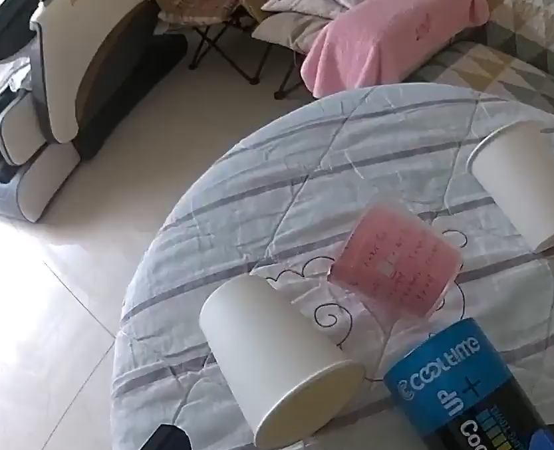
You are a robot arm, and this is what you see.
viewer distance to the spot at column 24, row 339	116.1 centimetres
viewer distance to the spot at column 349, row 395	22.0 centimetres
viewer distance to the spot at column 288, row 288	28.7 centimetres
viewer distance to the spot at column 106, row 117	156.7 centimetres
